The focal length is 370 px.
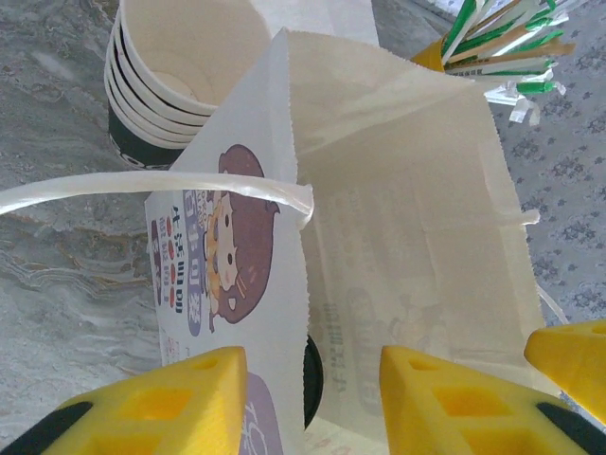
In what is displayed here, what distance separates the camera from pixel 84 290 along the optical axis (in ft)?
1.013

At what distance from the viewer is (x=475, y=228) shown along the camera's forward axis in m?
0.193

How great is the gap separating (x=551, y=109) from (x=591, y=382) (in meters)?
0.684

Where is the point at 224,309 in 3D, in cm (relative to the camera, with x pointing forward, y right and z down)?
(16.2, -3.6, 3.5)

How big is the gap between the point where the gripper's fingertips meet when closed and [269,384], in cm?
3.8

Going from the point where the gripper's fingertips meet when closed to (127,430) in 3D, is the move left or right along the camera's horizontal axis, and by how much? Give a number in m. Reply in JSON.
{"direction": "left", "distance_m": 0.030}

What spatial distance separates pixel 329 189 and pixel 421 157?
0.268ft

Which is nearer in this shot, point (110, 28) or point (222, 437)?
point (222, 437)

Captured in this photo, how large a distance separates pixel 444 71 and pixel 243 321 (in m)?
0.454

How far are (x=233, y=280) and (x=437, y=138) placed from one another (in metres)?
0.131

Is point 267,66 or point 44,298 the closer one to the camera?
point 267,66

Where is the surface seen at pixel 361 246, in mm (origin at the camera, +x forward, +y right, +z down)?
(260, 37, 13)

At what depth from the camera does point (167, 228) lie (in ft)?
0.891

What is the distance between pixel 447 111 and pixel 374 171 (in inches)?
2.36

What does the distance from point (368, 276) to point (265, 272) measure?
144 millimetres

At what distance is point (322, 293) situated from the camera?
299mm

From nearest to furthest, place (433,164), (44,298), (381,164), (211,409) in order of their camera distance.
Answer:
(211,409), (433,164), (381,164), (44,298)

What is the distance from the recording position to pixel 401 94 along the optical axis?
181 mm

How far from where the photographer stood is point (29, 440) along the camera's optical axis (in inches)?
2.15

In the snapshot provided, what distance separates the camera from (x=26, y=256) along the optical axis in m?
0.291

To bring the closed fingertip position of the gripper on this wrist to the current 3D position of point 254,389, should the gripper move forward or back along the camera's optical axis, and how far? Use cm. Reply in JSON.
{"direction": "forward", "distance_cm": 4.1}

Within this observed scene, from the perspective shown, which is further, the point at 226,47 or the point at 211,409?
the point at 226,47

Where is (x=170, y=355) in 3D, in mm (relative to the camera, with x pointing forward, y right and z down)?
(281, -104, 97)

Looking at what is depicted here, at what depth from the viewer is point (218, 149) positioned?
0.564ft

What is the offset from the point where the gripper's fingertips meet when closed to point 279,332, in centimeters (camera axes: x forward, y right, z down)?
(2.6, -1.0, -0.2)

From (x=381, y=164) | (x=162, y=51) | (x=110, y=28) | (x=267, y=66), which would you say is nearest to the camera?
(x=267, y=66)

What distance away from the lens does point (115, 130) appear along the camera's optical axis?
0.936 feet
